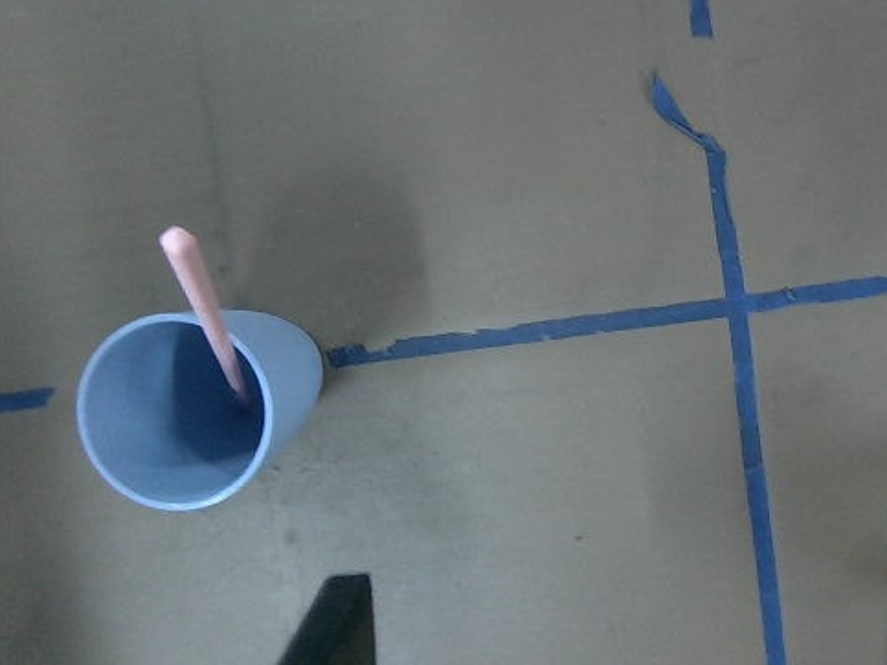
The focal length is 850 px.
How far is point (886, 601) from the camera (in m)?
0.431
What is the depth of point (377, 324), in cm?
43.4
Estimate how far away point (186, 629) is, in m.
0.450
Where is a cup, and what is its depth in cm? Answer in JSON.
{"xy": [166, 430], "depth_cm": 38.2}
